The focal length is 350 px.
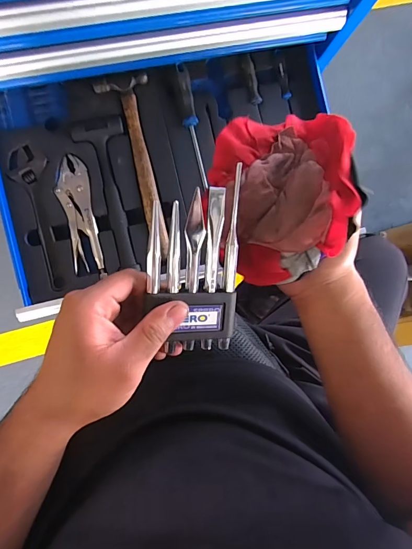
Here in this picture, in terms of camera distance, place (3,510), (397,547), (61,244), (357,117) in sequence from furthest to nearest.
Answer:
(357,117) → (61,244) → (3,510) → (397,547)

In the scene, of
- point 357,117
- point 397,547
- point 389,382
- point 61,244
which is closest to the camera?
point 397,547

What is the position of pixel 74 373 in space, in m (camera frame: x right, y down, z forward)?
(-0.088, 0.066, 0.236)

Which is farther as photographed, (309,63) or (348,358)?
(309,63)

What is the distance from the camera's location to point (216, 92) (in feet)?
2.150

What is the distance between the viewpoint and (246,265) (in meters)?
0.326

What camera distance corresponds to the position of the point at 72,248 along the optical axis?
607mm

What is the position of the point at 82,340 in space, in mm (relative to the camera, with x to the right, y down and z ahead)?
(-83, 44, 236)

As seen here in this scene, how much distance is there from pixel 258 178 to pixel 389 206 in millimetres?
1338

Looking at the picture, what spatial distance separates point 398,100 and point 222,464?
1609 mm

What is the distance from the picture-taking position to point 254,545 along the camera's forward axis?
0.673ft

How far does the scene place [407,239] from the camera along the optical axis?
1.418 metres

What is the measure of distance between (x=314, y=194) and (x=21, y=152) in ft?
1.747

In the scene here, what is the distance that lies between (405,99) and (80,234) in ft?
4.681

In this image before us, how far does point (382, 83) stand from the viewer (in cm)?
141.0

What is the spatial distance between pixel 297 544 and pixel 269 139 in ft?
0.992

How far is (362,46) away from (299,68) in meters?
1.106

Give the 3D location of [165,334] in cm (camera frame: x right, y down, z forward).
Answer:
(-3.0, 4.4, 25.8)

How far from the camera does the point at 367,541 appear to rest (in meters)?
0.209

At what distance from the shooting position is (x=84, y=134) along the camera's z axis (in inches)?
23.90

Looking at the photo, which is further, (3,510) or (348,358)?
(348,358)

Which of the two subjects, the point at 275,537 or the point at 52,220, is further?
the point at 52,220

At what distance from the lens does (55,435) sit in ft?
0.801
